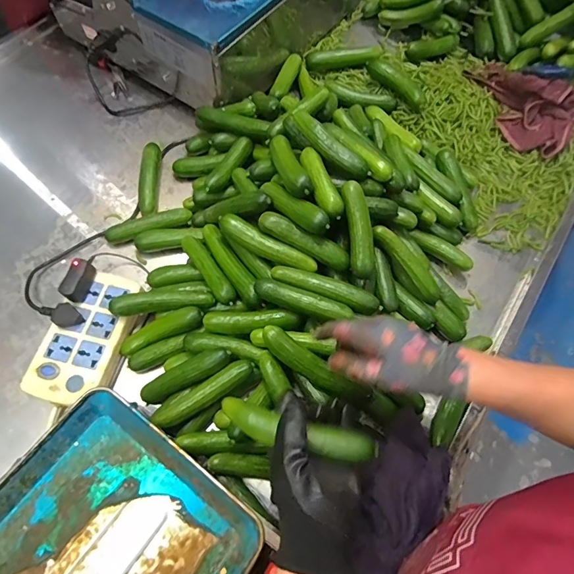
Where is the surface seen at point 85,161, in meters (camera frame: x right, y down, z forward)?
(-0.353, -0.220, 0.676)

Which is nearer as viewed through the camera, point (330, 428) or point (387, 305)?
point (330, 428)

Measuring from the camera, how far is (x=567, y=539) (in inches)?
8.31

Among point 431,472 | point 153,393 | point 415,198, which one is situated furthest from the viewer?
point 415,198

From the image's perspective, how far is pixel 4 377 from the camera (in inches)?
20.54

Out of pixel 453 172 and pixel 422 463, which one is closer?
pixel 422 463

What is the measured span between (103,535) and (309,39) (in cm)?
88.9

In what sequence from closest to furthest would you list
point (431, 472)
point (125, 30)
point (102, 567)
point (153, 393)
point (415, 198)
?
1. point (102, 567)
2. point (431, 472)
3. point (153, 393)
4. point (415, 198)
5. point (125, 30)

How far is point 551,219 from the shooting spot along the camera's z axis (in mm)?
647

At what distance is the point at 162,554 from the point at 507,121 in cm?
83.4

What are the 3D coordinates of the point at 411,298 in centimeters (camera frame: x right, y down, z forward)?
(17.8, 1.6, 55.0)

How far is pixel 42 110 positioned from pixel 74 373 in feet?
1.695

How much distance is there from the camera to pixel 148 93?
2.453ft

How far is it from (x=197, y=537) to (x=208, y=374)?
169 millimetres

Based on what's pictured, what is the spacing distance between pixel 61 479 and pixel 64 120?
62.1cm

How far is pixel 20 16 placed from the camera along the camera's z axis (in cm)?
73.7

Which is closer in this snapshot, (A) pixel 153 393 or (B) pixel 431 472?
(B) pixel 431 472

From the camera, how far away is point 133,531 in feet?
1.211

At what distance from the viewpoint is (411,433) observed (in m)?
0.473

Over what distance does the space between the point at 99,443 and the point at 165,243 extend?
0.295m

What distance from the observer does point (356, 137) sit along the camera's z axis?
1.854 feet

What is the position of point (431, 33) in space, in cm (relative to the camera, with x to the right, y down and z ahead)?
(31.1, -54.6, 83.0)

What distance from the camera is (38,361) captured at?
0.497 metres
